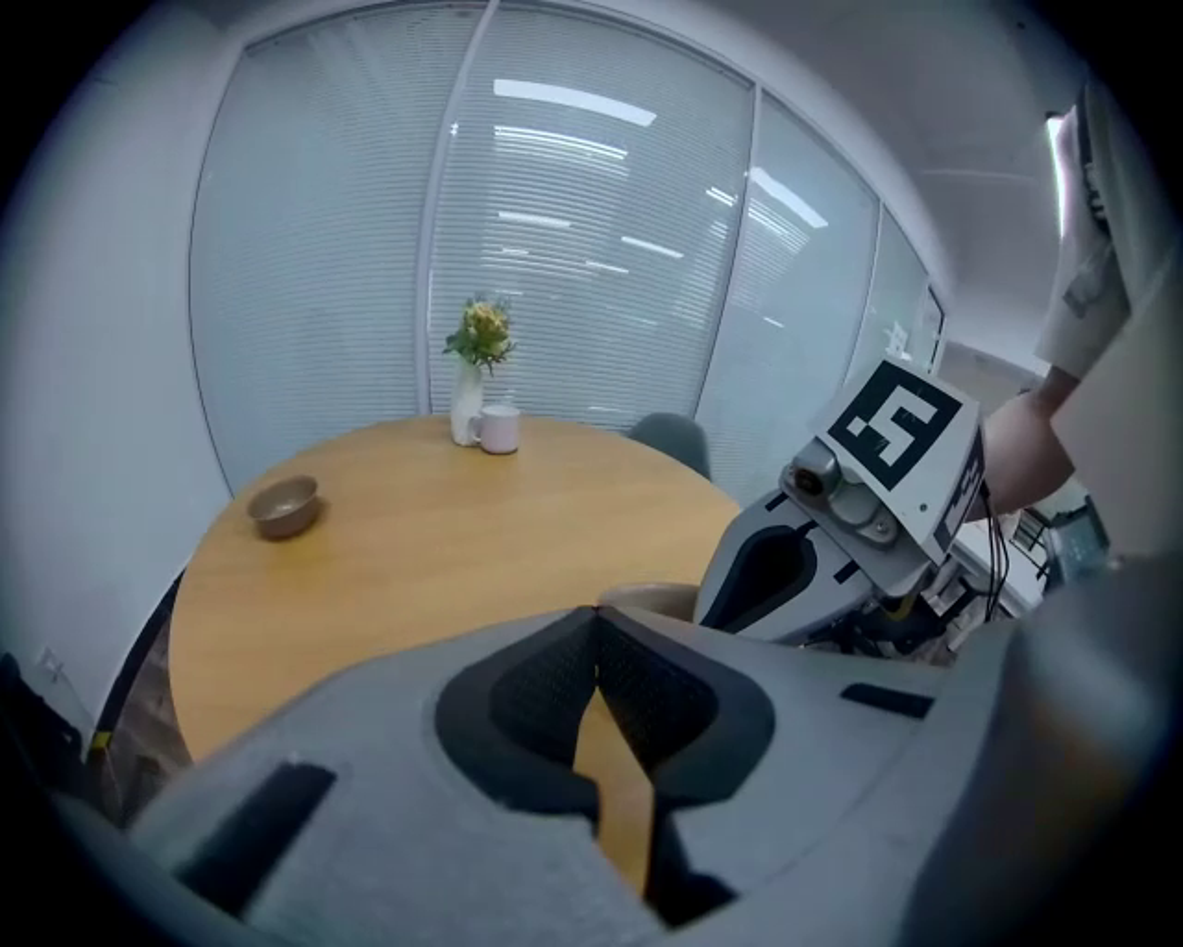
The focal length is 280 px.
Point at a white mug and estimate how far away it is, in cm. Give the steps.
Position in the image: (494, 430)
Edges: (494, 405), (494, 454)
Size in pixels = 454 - 405 = 49 px
True size: about 10.4 cm
Depth = focal length * true size / size in pixels = 280 * 10.4 / 49 = 59.4 cm
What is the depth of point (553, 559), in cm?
35.5
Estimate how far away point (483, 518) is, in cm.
40.2
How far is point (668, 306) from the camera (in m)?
0.922
